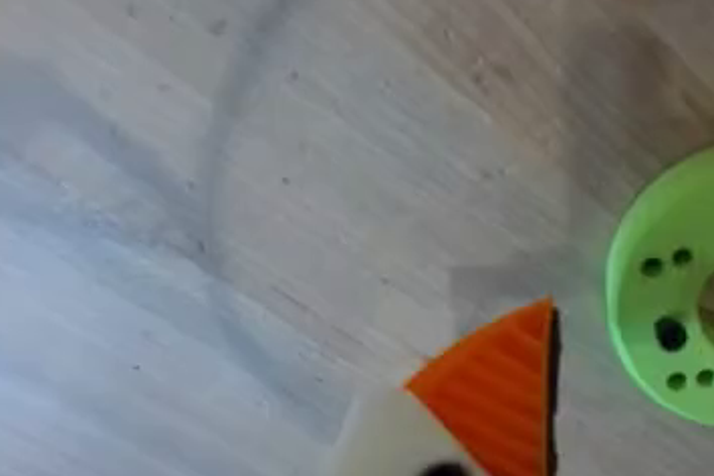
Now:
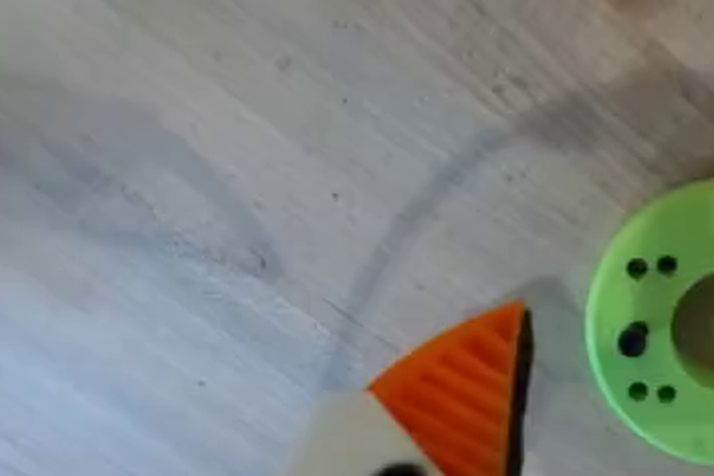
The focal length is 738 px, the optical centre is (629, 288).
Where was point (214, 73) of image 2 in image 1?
[130, 32]
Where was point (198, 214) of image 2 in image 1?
[121, 192]
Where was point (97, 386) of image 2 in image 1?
[13, 366]
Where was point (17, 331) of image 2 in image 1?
out of view
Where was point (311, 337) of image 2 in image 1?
[261, 326]
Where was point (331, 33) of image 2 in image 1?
out of view
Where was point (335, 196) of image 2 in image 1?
[286, 182]
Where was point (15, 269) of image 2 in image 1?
out of view
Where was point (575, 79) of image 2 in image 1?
[565, 72]
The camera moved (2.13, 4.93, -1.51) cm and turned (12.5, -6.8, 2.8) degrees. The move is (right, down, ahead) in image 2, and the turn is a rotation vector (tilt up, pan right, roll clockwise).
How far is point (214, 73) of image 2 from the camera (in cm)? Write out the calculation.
Same point in image 1: (130, 32)
Lens distortion: small
With the camera's turn undone = (130, 32) rotated by (-12.5, 6.8, -2.8) degrees = (260, 233)
Disparity in y = 233 - 73 = 160 px
Pixels from centre = 233 - 288 = -55 px
Depth = (focal length * move down - pixels from centre * move ahead) / disparity = (738 * 4.93 - (-55) * (-1.51)) / 160 = (3638.34 - 83.05) / 160 = 3555.29 / 160 = 22.2 cm
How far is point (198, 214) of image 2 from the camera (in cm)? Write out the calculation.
Same point in image 1: (121, 192)
Lens distortion: small
With the camera's turn undone = (121, 192) rotated by (-12.5, 6.8, -2.8) degrees = (241, 376)
Disparity in y = 376 - 214 = 162 px
Pixels from centre = 376 - 288 = 88 px
Depth = (focal length * move down - pixels from centre * move ahead) / disparity = (738 * 4.93 - 88 * (-1.51)) / 162 = (3638.34 - (-132.88)) / 162 = 3771.22 / 162 = 23.3 cm
